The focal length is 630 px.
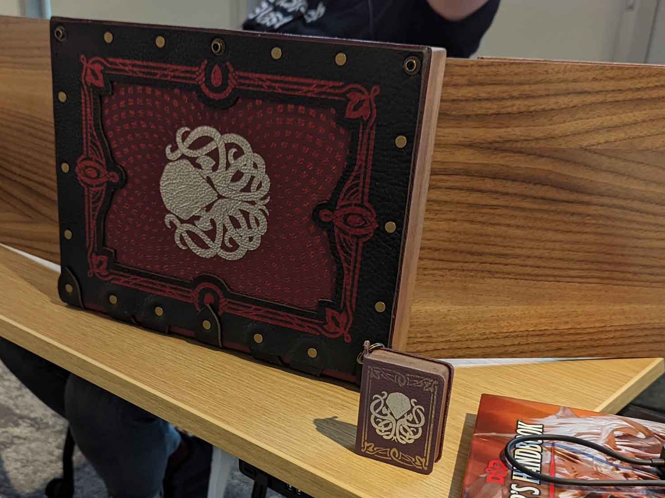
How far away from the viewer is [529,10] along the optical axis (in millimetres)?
1756

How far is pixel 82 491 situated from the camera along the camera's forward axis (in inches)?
56.8

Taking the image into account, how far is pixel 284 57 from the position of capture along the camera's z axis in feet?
1.80

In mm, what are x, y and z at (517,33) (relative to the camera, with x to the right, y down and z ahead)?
(536, -626, 1790)

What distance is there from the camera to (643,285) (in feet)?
2.01

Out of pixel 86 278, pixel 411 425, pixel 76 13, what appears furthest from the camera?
pixel 76 13

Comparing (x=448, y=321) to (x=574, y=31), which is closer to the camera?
(x=448, y=321)

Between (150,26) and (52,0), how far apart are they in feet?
8.87

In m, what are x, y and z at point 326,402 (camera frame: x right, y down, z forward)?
(-0.01, 0.14, 0.57)

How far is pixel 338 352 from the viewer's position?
0.58m

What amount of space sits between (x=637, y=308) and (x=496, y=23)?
140cm

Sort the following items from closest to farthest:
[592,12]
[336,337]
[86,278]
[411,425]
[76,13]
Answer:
[411,425]
[336,337]
[86,278]
[592,12]
[76,13]

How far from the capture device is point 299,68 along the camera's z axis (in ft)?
1.79

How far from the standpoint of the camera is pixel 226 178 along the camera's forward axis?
601 mm

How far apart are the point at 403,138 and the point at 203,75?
206 millimetres

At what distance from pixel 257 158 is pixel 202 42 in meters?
0.12

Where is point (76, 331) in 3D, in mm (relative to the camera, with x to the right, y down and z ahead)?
(-269, 87, 674)

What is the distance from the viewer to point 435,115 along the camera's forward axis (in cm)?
53

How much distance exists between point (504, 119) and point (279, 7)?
1.85 ft

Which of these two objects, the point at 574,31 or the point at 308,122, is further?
the point at 574,31

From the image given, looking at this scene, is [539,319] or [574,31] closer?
[539,319]

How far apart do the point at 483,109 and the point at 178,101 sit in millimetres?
288

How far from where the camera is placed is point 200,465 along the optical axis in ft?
3.98
